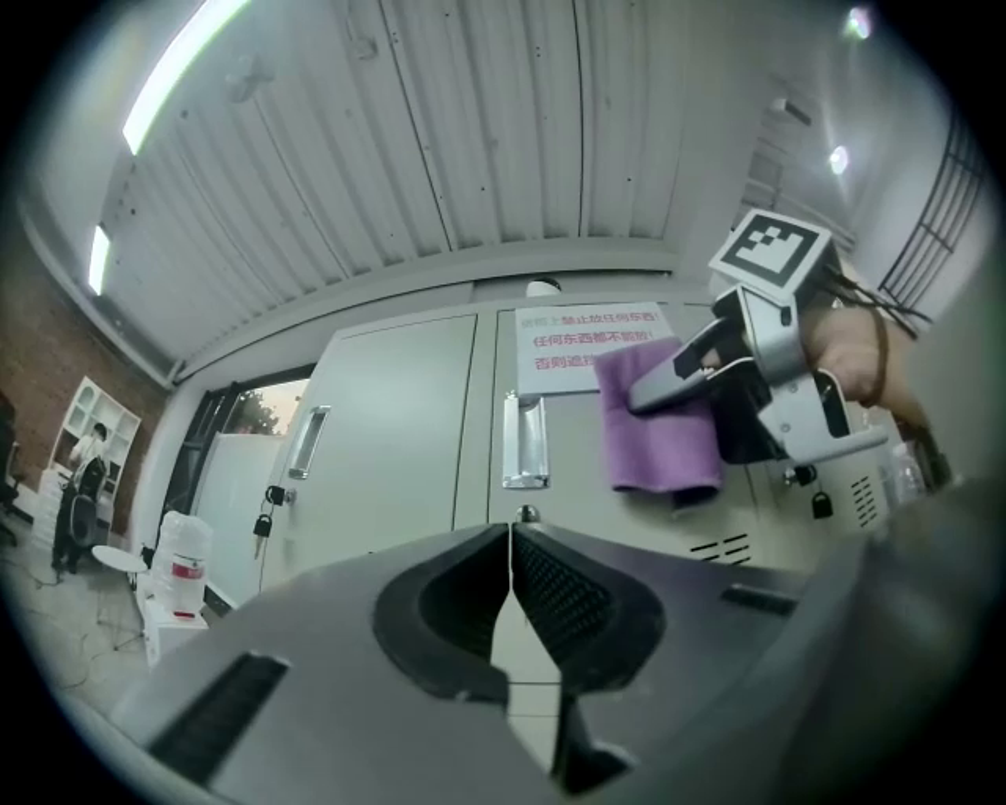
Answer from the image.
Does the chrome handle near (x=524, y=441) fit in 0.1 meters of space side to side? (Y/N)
Y

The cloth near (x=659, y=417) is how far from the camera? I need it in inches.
Looks like 6.8 inches.

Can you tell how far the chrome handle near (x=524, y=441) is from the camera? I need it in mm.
That's 229 millimeters.

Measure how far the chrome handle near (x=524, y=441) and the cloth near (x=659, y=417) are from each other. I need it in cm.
That's roughly 12.3 centimeters.

